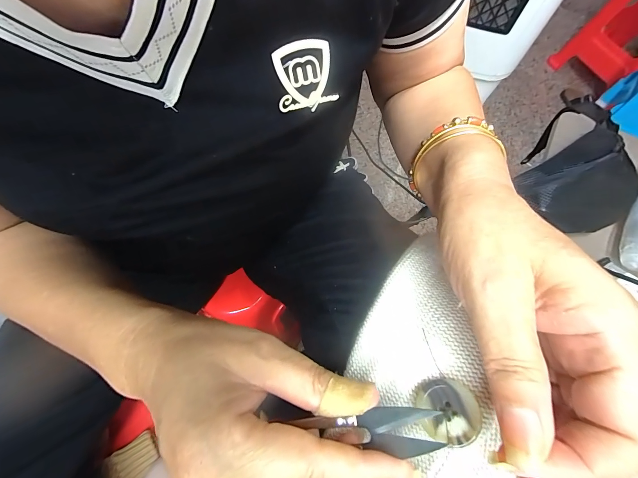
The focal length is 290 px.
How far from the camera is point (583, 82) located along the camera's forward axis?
1.369 meters

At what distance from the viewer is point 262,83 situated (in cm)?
17.0

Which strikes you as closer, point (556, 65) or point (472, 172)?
point (472, 172)

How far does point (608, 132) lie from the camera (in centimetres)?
55.0

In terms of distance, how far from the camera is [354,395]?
13.1 cm

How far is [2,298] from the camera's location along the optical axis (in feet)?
0.637

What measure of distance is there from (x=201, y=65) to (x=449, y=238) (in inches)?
6.15

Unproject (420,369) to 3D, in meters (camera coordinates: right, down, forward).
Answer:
(0.051, 0.065, 0.144)

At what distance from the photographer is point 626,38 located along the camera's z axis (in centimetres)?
134.8

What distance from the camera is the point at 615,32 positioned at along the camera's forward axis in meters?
1.351

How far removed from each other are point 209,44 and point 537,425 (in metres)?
0.217

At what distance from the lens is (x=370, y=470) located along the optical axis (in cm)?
11.5

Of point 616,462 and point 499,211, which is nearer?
point 616,462

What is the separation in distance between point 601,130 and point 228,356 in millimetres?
789

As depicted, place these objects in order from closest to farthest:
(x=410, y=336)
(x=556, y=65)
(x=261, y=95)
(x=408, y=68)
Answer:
(x=410, y=336)
(x=261, y=95)
(x=408, y=68)
(x=556, y=65)

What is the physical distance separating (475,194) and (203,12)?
0.505ft

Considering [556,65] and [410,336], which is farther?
[556,65]

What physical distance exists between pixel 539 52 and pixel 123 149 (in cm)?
206.0

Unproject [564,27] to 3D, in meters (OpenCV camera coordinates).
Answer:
(1.297, -1.122, 1.524)

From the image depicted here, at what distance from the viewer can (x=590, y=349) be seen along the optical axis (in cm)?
10.1

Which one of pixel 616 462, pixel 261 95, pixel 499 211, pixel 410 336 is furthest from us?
pixel 261 95

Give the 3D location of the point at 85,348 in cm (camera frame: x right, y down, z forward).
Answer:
(-13.3, 6.2, 16.4)

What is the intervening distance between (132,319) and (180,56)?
0.141m
